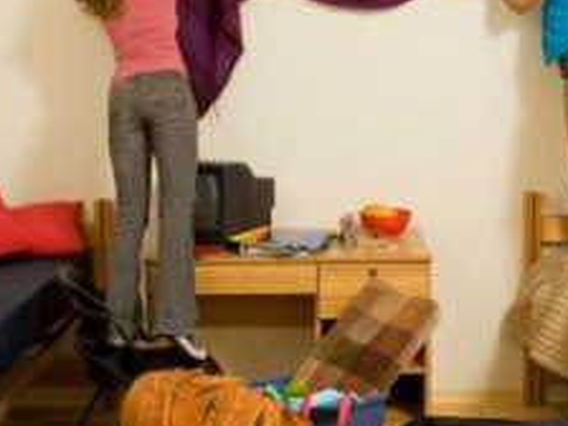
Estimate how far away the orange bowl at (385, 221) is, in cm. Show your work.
Edge pixels: (359, 214), (410, 222)
Physical size: about 17.9 cm
Size in the image = sqrt((410 - 359)^2 + (222 - 214)^2) = 52 px
Focal length: about 990 px
Distance from the camera = focal length * physical size / size in the image = 990 * 17.9 / 52 = 340.8 cm
